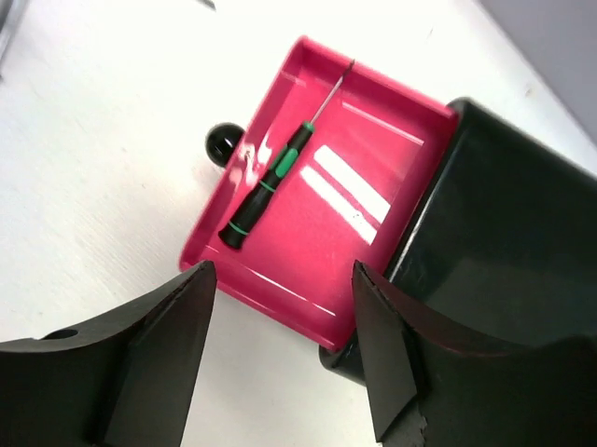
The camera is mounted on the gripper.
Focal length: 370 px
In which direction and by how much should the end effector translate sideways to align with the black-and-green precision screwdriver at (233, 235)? Left by 0.039 m
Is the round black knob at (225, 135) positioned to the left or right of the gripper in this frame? Left
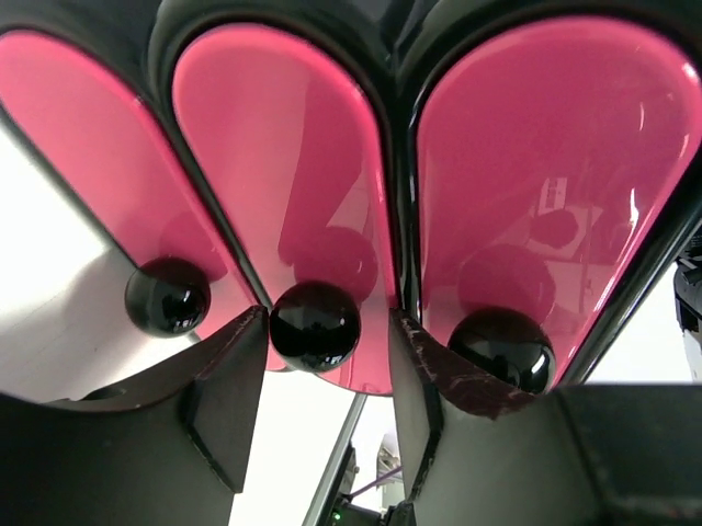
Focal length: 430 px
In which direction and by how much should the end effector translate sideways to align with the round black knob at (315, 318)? Left by 0.003 m
